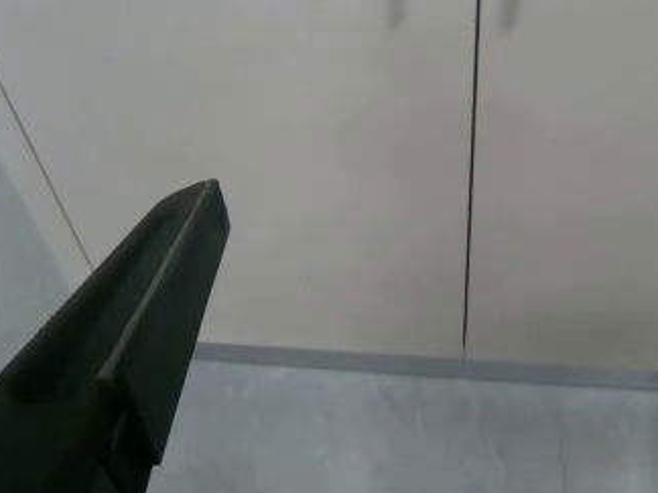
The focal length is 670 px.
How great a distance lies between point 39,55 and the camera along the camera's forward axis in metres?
0.521

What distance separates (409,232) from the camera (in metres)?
0.575

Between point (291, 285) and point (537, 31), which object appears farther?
point (291, 285)

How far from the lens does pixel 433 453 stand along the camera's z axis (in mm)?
726

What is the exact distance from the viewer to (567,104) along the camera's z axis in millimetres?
454

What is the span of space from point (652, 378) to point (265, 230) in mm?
479

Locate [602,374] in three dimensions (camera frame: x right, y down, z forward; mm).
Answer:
(319, 150, 735)

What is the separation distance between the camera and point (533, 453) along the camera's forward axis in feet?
2.324

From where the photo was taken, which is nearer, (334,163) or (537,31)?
(537,31)

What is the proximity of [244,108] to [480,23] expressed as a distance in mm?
192

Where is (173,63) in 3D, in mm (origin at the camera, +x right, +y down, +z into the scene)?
(-112, -135, 501)

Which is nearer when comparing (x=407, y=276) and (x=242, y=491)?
(x=407, y=276)

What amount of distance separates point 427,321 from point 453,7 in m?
0.333

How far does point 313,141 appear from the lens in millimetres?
525

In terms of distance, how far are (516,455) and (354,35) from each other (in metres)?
0.494

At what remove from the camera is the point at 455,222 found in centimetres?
55.7

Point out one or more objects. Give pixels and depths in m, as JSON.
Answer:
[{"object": "cabinet doors", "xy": [476, 96], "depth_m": 0.467}]

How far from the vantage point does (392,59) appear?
45.9 centimetres
